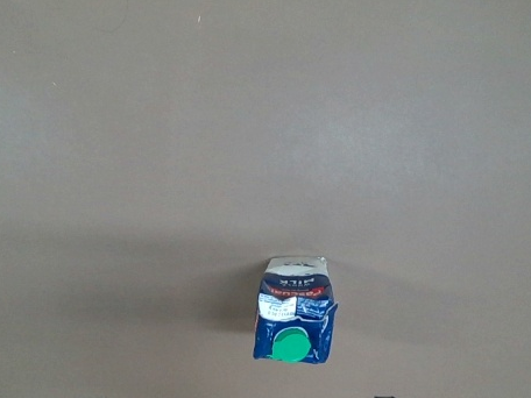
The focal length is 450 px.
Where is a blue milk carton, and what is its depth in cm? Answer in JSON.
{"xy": [297, 306], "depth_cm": 40.0}
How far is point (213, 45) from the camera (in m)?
0.567
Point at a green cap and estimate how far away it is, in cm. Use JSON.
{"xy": [292, 345], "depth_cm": 40.2}
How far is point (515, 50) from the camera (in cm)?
55.3
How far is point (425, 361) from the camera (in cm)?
60.8
